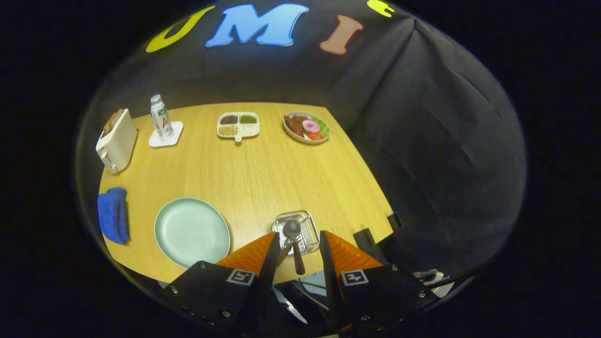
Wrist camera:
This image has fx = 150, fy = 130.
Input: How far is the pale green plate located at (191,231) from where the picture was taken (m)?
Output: I'd say 0.247 m.
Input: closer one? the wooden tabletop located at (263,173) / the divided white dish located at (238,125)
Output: The wooden tabletop is nearer the lens.
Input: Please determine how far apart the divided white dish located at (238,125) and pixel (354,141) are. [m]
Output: ~0.685 m
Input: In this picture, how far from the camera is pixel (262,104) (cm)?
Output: 70.1 cm or so.
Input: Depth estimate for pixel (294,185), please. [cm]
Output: The camera is 45.3 cm from pixel (294,185).
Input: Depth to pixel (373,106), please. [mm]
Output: Maybe 714 mm.
